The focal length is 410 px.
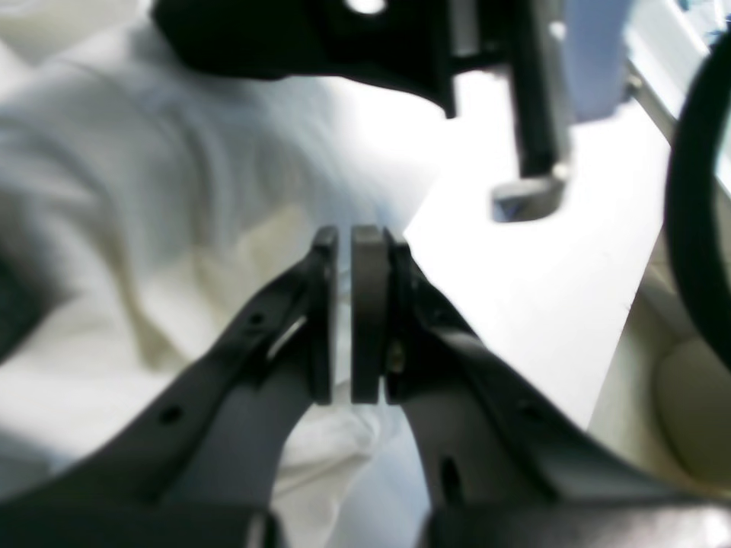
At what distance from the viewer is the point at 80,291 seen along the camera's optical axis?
5.90 inches

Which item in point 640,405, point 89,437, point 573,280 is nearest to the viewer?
point 89,437

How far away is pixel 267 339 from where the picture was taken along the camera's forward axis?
3.06 inches

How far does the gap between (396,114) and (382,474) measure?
203 millimetres

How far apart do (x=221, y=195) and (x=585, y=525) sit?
0.177 meters

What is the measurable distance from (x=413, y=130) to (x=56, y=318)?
211 millimetres

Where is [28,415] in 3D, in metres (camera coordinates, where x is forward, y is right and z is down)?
(0.134, -0.113, 0.047)

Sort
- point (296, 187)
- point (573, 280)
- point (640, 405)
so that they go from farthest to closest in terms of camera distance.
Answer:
1. point (640, 405)
2. point (573, 280)
3. point (296, 187)

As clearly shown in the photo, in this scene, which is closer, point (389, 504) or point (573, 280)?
point (389, 504)

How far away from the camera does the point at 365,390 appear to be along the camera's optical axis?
100 mm

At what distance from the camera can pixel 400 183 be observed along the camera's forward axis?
0.243 m

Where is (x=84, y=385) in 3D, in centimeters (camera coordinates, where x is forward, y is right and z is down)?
(14.4, -10.0, 4.0)

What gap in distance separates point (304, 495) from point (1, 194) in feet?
0.523

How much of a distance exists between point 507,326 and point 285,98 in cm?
18.0

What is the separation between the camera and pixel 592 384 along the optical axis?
269 millimetres

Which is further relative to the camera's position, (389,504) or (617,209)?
(617,209)

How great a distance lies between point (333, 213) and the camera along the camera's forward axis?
0.212m

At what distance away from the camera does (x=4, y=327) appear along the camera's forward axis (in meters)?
0.137

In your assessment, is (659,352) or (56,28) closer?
(56,28)

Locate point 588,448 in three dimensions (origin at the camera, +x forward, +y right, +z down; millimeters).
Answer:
(56, 30, 24)

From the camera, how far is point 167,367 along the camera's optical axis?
0.518ft

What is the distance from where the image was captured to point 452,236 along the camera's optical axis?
0.250 metres

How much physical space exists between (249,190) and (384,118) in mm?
105
